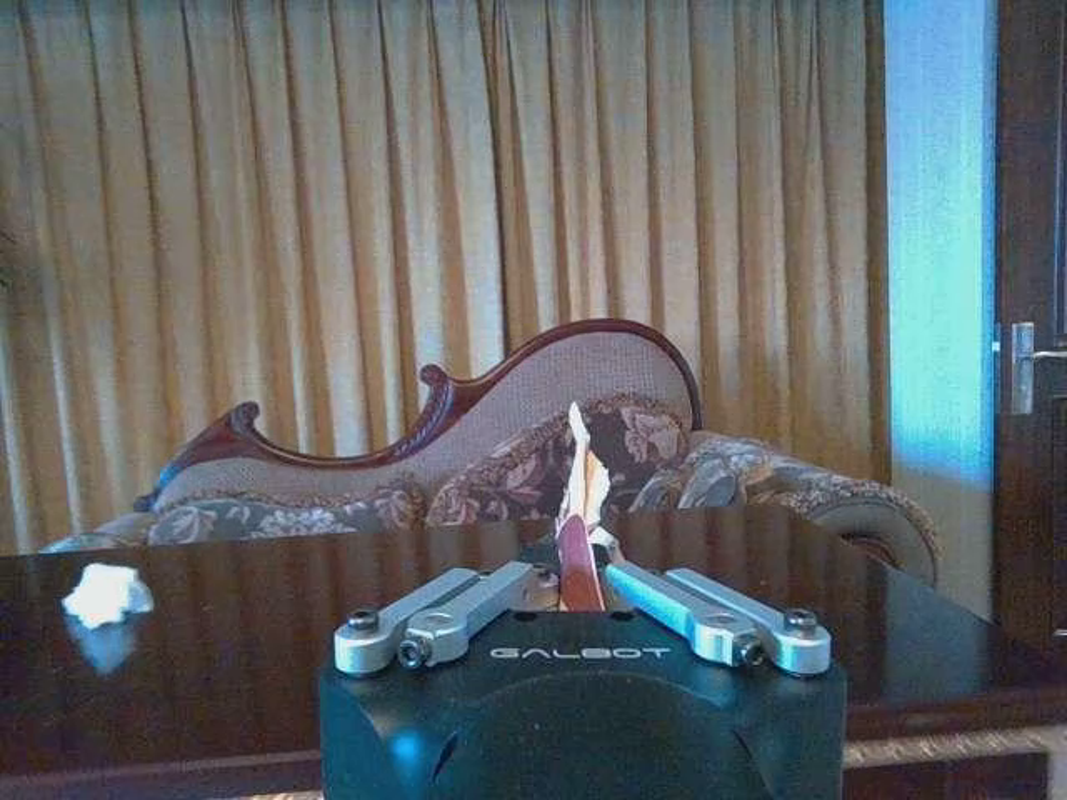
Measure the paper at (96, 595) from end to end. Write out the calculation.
Actual size ~ 7.1 cm
Endpoints: (63, 608), (139, 580)
Size in the image = sqrt((139 - 63)**2 + (608 - 580)**2) = 81 px
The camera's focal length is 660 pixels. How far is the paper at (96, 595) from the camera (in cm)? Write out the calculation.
Distance from the camera = focal length * actual size / size in the image = 660 * 7.1 / 81 = 57.9 cm
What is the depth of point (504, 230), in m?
2.48
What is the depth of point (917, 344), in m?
2.05
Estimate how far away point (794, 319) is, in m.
2.62
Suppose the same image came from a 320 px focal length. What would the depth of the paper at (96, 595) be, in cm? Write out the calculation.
Distance from the camera = focal length * actual size / size in the image = 320 * 7.1 / 81 = 28.0 cm
